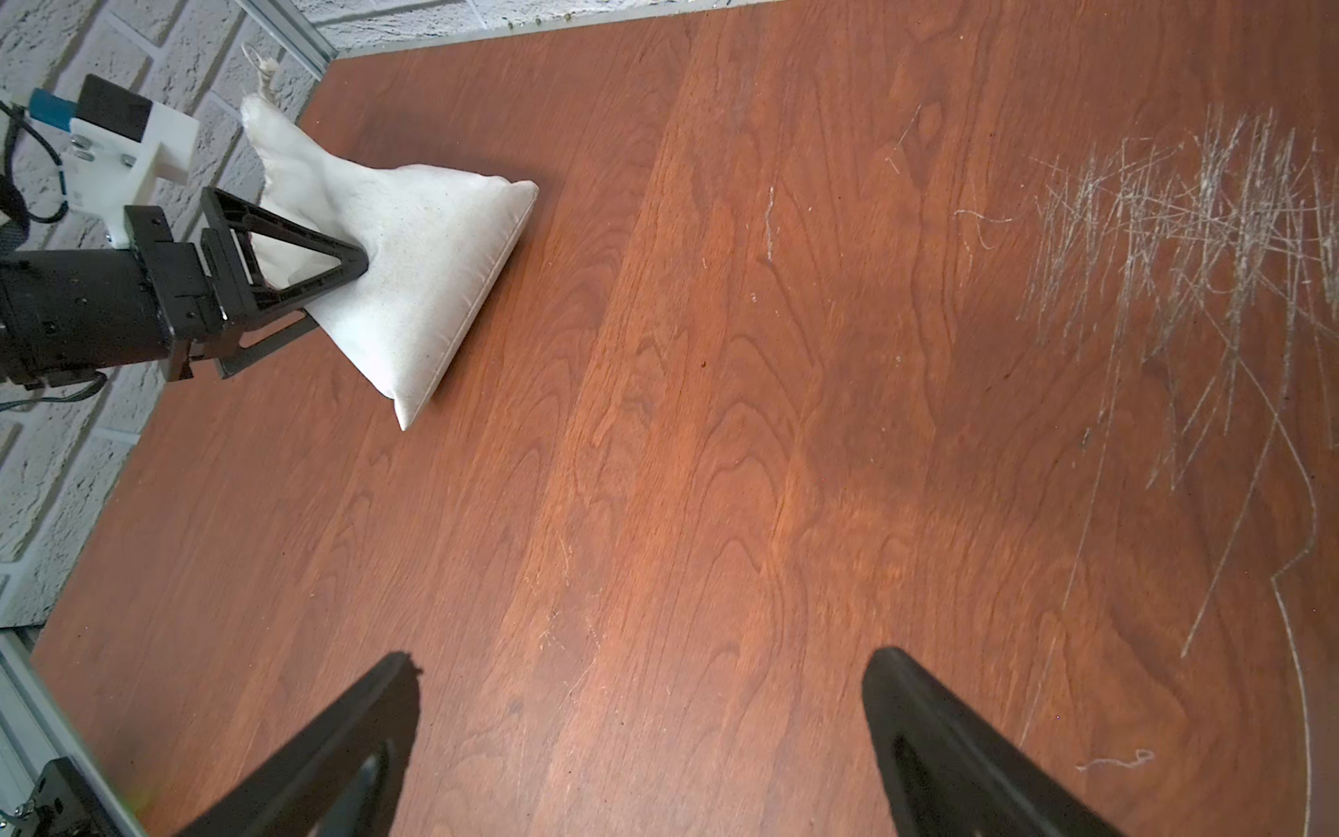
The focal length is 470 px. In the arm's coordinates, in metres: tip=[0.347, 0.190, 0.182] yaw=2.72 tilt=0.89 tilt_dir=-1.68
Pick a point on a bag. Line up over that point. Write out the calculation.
Bag: pixel (427, 252)
Where the gripper would land: (764, 635)
Error right in the picture ≈ -0.198 m
Error up in the picture ≈ 0.222 m
Picture right, in the arm's axes = (cos(yaw), sin(yaw)) = (cos(2.72), sin(2.72)) = (-0.912, 0.409)
Picture up, in the arm's axes = (-sin(yaw), cos(yaw)) = (-0.409, -0.912)
Move = error right · picture right + error up · picture up = -0.198 · (-0.912, 0.409) + 0.222 · (-0.409, -0.912) = (0.090, -0.283) m
Target = tip + move = (0.347, 0.190) + (0.090, -0.283) = (0.437, -0.093) m
Length of the move = √(0.090² + (-0.283)²) = 0.297 m
Lined up already (within 0.02 m)? 0.297 ≥ 0.02, so no
